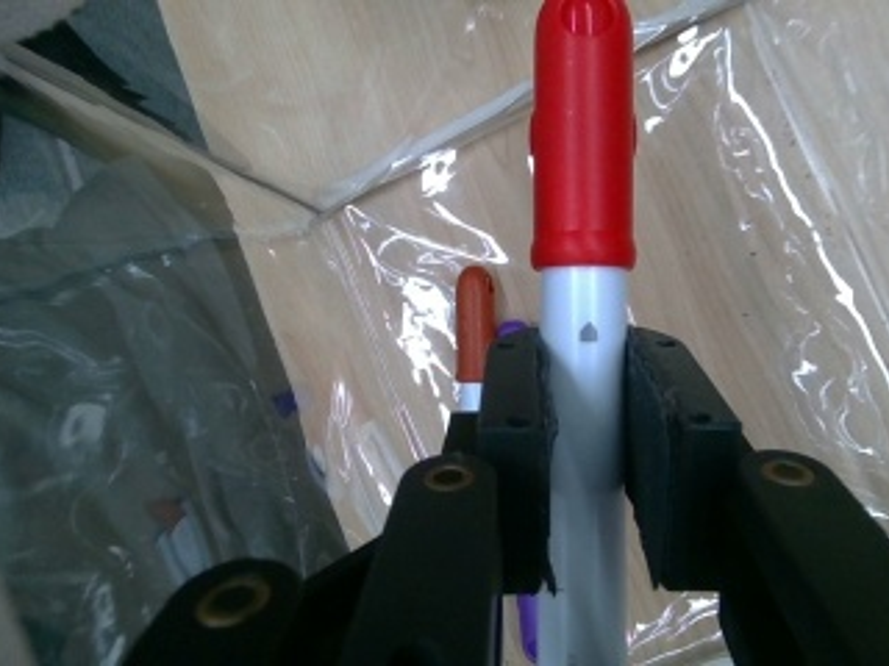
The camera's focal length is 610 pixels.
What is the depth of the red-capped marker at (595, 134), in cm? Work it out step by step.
Actual size: about 1.8 cm
Opposite edges: (529, 134), (634, 134)
Apparent size = 634 - 529 = 105 px
Depth = focal length * actual size / apparent size = 610 * 1.8 / 105 = 10.5 cm
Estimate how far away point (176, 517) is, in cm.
26.1
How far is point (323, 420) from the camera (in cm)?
26.1
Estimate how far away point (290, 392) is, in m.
0.269
